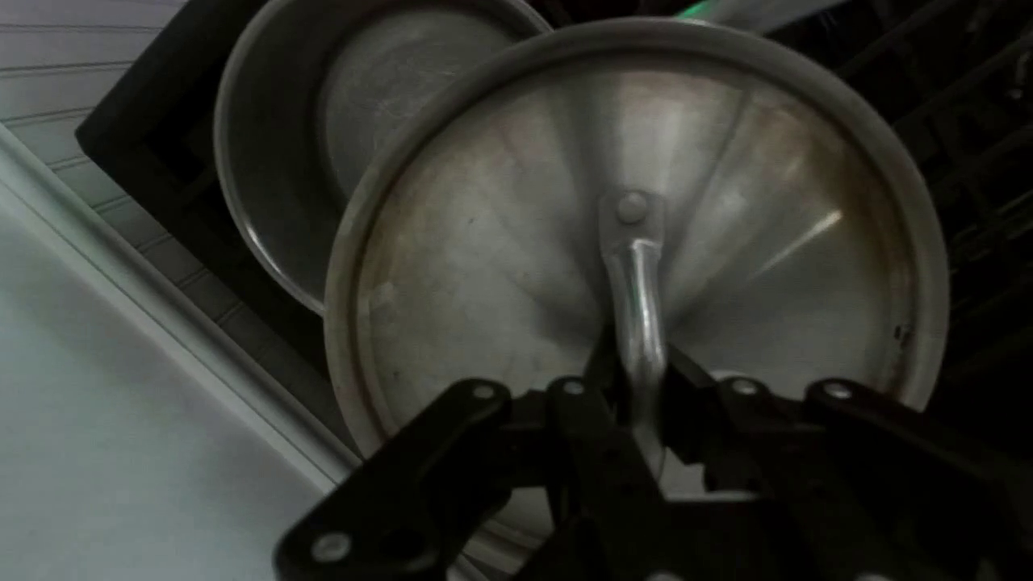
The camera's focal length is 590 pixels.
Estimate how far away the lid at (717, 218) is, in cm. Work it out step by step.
Actual size ≈ 18.0 cm
Edges: (333, 251), (929, 200)
Apparent size = √((929 - 333)² + (251 - 200)²) = 598 px
Depth = focal length · actual size / apparent size = 590 · 18.0 / 598 = 17.8 cm
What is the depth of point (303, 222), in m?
0.36
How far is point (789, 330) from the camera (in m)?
0.18
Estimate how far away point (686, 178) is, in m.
0.17
